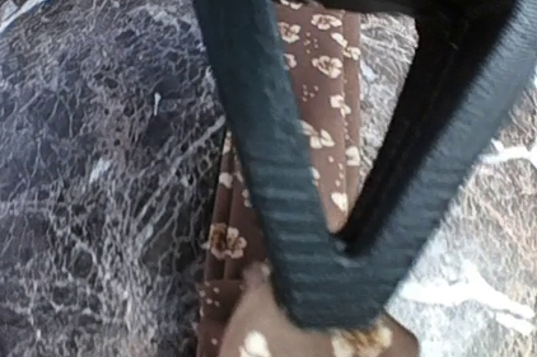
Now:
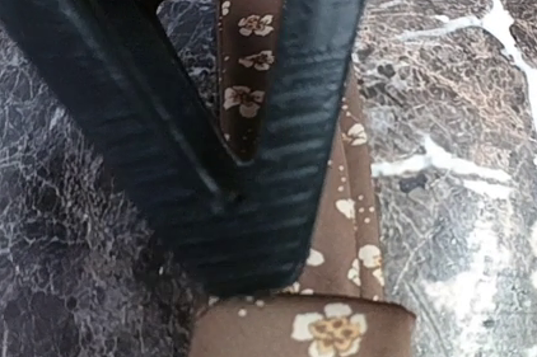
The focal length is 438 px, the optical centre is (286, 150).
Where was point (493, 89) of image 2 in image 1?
[532, 227]
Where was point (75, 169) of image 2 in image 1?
[118, 237]
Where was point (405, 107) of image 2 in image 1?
[457, 235]
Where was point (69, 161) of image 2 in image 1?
[110, 226]
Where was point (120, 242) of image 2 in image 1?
[164, 330]
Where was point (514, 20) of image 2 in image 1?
out of view
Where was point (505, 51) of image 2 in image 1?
out of view
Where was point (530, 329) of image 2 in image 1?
out of view
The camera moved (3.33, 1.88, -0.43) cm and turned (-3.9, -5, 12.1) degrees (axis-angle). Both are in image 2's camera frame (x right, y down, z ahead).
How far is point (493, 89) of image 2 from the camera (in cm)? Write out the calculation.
In image 1: (532, 227)
Lens distortion: too large to triangulate
Depth by eye: about 13.6 cm
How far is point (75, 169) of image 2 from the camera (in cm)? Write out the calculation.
In image 1: (118, 237)
Lens distortion: too large to triangulate
Depth by eye: about 12.3 cm
